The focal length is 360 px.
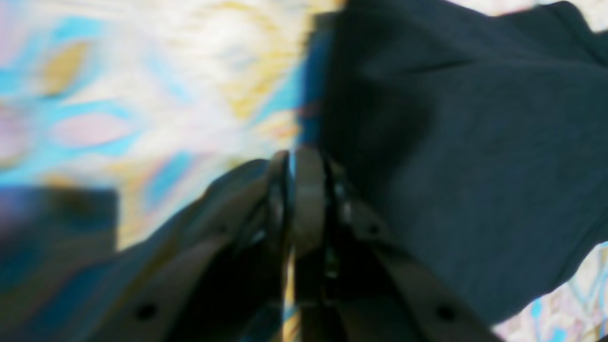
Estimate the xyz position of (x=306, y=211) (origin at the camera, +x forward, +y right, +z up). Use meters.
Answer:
(0.093, 0.001, -0.011)

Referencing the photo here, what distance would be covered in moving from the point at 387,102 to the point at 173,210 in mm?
79

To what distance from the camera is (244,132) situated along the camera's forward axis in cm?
12.4

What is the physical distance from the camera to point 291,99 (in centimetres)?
13.3

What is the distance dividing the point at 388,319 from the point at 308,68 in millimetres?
93

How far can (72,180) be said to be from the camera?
9.9cm

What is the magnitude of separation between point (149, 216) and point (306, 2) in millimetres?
93

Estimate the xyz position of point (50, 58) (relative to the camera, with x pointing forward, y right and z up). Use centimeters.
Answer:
(9.7, -6.7, 2.9)

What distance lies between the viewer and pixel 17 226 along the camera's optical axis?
92mm

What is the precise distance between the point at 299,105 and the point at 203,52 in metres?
0.04

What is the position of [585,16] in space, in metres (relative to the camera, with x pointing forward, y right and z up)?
(0.233, 0.178, 0.097)

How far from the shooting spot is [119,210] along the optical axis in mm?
104

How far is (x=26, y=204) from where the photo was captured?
0.09 metres

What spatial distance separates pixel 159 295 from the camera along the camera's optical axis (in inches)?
2.58

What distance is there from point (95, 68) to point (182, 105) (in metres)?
0.03

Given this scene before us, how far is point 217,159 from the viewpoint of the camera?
11.9 centimetres

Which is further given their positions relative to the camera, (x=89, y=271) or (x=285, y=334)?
(x=285, y=334)

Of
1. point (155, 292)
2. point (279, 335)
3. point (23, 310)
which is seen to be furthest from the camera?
point (279, 335)

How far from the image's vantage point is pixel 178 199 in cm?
11.2

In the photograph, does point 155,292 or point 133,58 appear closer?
point 155,292

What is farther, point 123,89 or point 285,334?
point 285,334

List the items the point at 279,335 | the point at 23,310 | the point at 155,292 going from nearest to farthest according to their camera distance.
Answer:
the point at 155,292
the point at 23,310
the point at 279,335

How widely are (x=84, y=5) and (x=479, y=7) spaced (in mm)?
171
